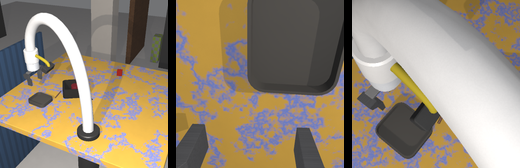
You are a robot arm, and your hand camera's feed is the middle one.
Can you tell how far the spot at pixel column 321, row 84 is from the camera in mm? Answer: around 181 millimeters
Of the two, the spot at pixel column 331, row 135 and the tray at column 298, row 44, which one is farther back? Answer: the spot at pixel column 331, row 135
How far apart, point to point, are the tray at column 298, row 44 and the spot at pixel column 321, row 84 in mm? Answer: around 50 millimeters
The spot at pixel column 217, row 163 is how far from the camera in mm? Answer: around 255 millimeters
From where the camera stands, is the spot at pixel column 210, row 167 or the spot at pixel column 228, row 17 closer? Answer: the spot at pixel column 228, row 17
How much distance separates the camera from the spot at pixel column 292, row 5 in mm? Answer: around 149 millimeters
